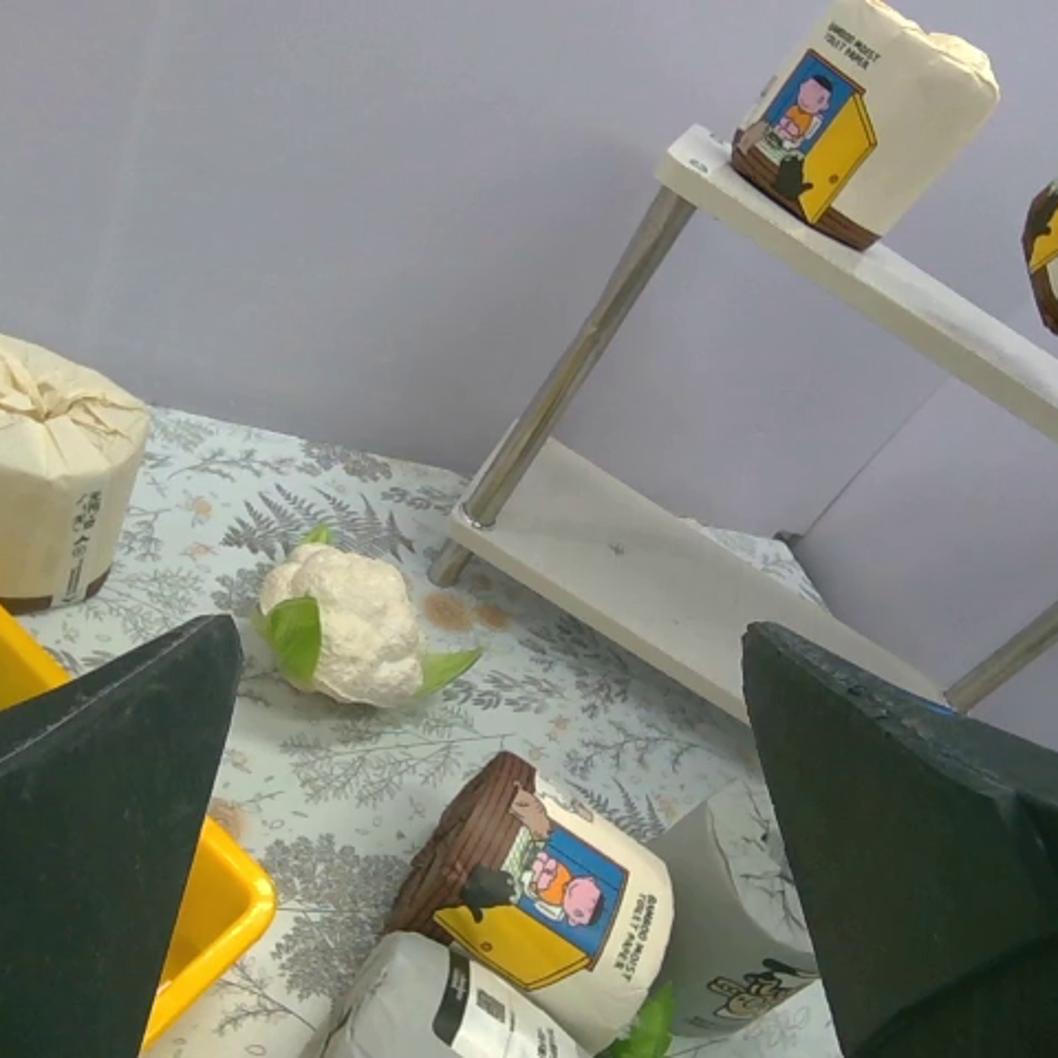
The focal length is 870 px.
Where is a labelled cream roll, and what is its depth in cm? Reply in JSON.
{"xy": [869, 111], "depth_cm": 48.8}
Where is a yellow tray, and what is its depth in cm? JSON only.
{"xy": [228, 909], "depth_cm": 37.3}
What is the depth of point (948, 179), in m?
0.760
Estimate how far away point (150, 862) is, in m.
0.114
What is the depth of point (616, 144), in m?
0.661
